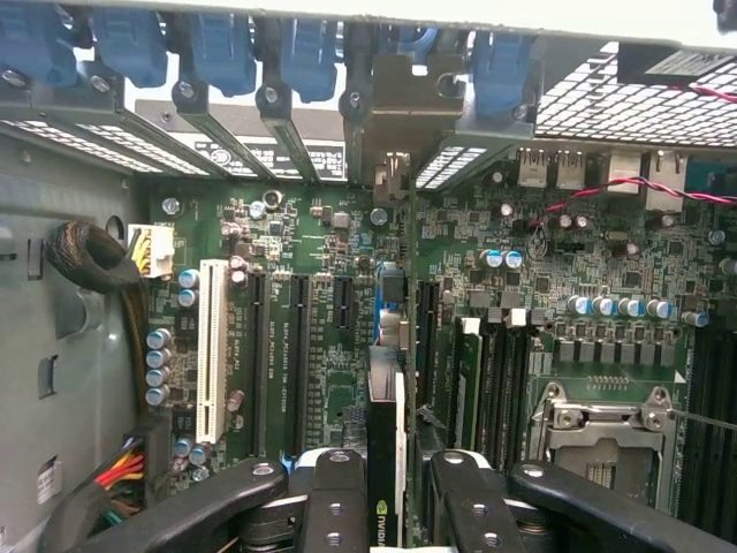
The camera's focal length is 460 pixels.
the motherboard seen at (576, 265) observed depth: 22.4 centimetres.
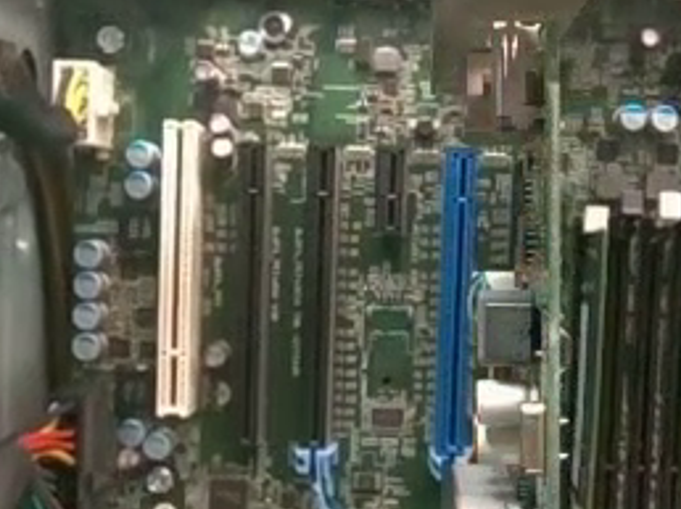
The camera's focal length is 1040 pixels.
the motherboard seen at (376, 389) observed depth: 31.6 centimetres.
